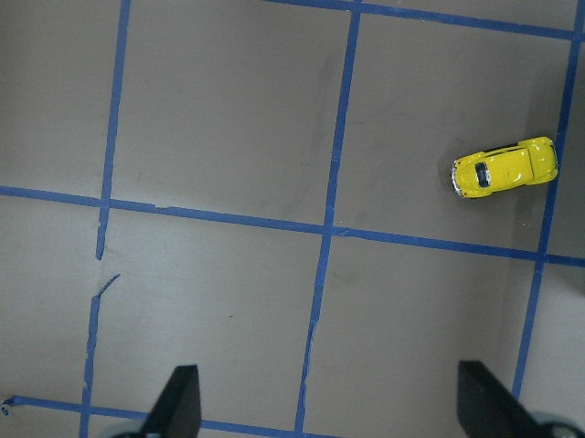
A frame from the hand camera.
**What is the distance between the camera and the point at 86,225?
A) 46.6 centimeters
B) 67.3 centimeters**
A

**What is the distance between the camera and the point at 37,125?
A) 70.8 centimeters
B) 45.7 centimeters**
B

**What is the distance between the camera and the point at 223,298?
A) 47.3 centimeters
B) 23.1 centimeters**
A

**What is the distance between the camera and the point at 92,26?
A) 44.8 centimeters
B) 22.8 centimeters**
A

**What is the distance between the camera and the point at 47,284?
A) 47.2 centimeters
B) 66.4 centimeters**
A

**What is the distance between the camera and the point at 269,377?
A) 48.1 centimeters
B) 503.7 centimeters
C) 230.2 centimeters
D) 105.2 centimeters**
A

